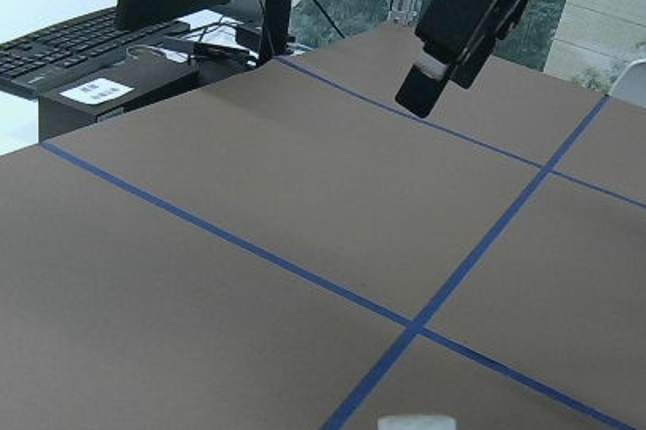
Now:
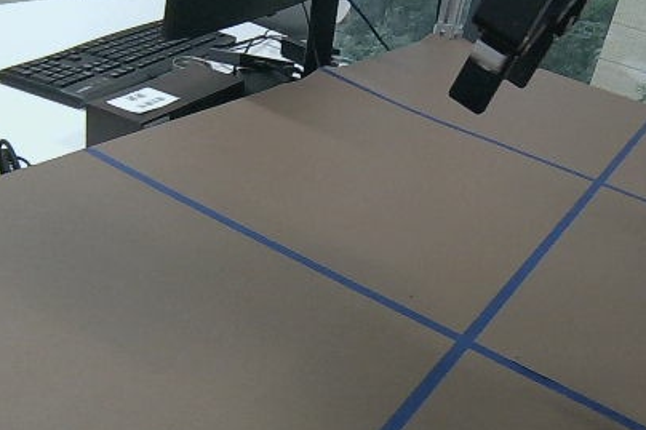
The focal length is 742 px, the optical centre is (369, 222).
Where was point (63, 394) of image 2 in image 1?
[21, 388]
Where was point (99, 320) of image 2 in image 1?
[56, 315]
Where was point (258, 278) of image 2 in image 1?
[213, 270]
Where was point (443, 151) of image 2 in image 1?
[396, 140]
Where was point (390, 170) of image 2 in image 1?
[344, 160]
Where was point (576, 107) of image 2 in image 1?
[526, 95]
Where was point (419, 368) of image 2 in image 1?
[370, 354]
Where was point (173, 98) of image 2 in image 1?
[127, 88]
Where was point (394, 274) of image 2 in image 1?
[346, 263]
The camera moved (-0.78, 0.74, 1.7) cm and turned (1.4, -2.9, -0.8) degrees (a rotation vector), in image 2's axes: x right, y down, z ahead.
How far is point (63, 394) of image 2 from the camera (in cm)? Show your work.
Match in image 1: (21, 388)
Lens distortion: small
Corrected for the turn = (21, 388) rotated by (-1.4, 2.9, 0.8) degrees = (62, 399)
Parallax in y = 399 - 394 = 5 px, too small to triangulate
Depth ≈ 41.0 cm
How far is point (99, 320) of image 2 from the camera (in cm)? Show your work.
Match in image 1: (56, 315)
Lens distortion: small
Corrected for the turn = (56, 315) rotated by (-1.4, 2.9, 0.8) degrees = (97, 327)
Parallax in y = 327 - 320 = 7 px, too small to triangulate
Depth ≈ 46.5 cm
